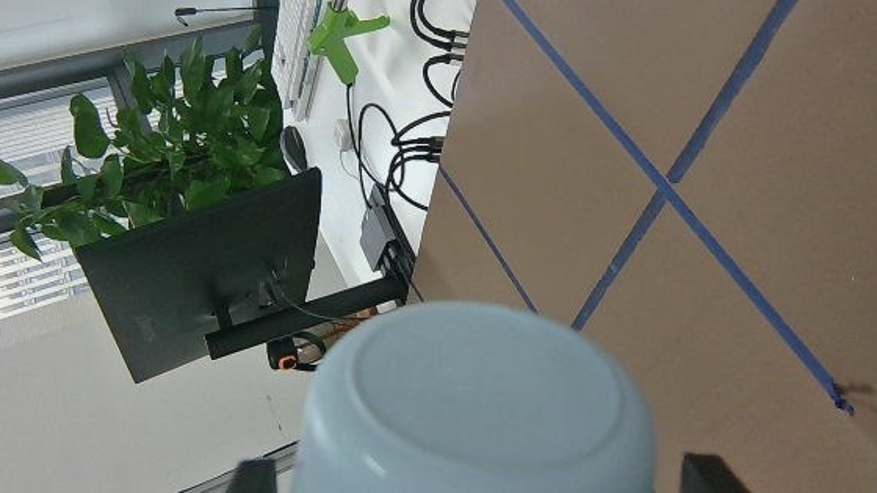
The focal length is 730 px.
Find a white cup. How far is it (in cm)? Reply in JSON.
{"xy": [476, 451], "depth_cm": 11.4}
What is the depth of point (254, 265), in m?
1.07
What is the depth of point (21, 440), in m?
2.29
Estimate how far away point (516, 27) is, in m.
0.57
